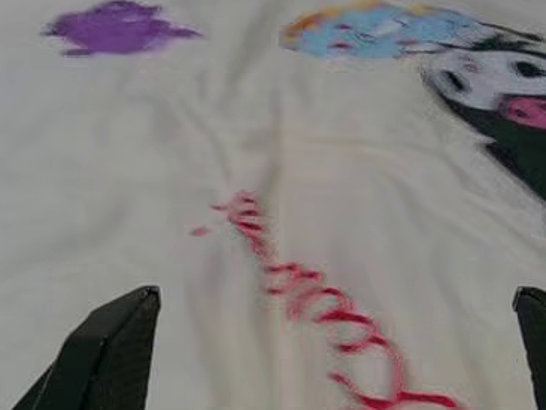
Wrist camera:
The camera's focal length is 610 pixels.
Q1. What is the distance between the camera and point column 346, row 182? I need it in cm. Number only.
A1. 29.2

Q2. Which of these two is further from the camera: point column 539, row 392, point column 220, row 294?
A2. point column 220, row 294

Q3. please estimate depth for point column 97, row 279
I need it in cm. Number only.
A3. 23.3

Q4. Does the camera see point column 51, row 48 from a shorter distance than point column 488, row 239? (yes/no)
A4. No

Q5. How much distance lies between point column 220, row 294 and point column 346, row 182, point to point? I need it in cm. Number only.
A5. 9.4

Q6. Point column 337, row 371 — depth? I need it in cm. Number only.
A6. 20.5

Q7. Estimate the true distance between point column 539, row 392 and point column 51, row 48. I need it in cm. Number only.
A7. 38.1

